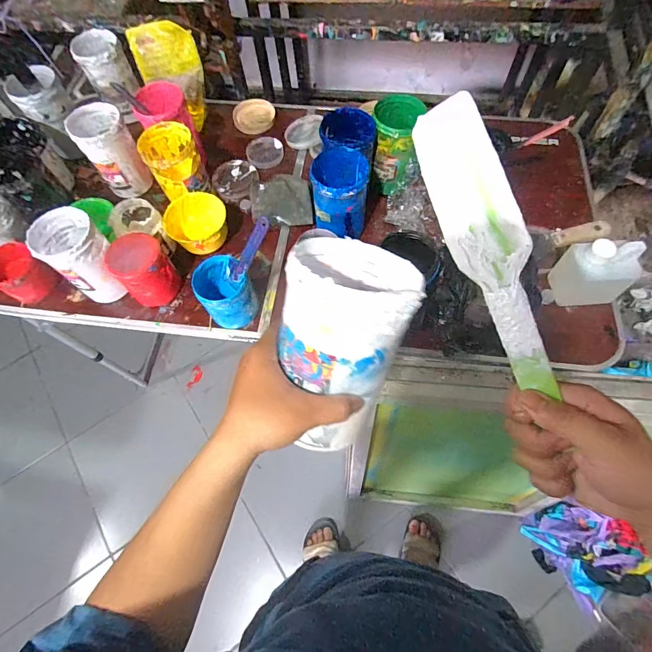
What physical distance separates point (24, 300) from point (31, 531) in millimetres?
1154

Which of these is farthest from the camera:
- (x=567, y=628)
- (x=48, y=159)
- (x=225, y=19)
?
(x=567, y=628)

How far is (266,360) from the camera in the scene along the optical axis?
11.38 inches

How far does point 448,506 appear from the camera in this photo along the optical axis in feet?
3.77

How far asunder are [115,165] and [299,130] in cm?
39.2

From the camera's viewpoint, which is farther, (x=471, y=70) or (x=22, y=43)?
(x=471, y=70)

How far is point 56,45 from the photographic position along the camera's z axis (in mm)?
1104

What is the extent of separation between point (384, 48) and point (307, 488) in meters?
1.85

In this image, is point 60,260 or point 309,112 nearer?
point 60,260

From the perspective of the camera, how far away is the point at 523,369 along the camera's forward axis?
260 millimetres

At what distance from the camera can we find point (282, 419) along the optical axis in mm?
267

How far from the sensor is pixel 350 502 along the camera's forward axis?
1146mm

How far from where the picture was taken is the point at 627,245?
1.880ft

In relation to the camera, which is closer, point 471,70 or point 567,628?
point 567,628

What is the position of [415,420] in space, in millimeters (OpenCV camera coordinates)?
(177, 187, 755)

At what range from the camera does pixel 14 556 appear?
1.35 metres

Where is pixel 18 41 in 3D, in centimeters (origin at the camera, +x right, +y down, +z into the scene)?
(-86.2, -79.7, 107.3)

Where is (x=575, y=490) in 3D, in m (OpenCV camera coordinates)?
(0.171, 0.113, 0.262)

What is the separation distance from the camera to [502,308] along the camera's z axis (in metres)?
0.26

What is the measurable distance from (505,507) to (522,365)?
108.8cm

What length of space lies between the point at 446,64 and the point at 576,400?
1.85 metres

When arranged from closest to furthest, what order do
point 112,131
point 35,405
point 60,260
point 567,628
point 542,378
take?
1. point 542,378
2. point 60,260
3. point 112,131
4. point 567,628
5. point 35,405

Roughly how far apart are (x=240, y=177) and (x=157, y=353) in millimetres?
822
